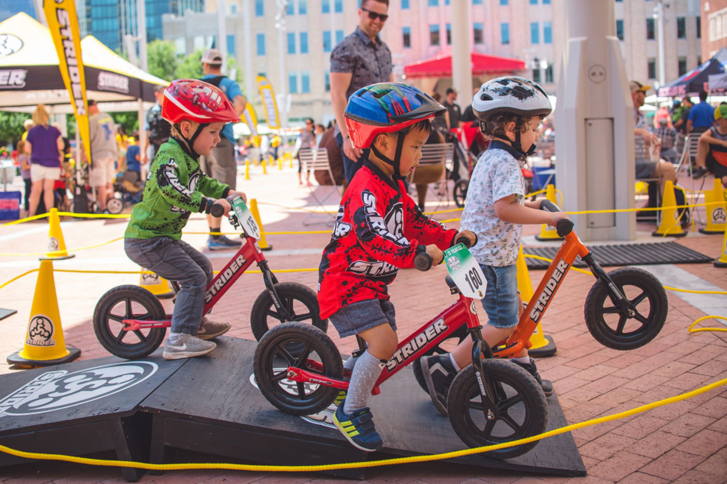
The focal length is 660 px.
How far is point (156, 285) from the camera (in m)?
6.35
